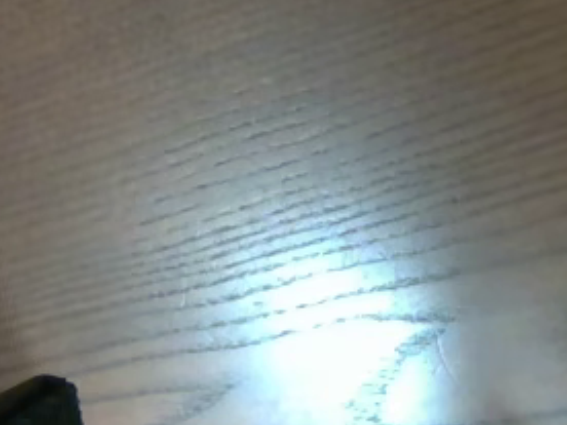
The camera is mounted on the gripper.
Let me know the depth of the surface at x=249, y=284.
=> 9.8 in.
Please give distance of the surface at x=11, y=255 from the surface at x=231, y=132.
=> 3.7 in.
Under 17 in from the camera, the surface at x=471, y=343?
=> Yes.
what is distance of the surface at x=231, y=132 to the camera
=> 9.0 in.
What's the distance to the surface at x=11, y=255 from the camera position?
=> 10.1 in.
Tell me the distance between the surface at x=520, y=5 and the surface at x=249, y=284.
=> 5.3 in.
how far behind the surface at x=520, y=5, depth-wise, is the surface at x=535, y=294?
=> 1.4 in.
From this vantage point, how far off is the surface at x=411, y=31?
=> 8.2 in.
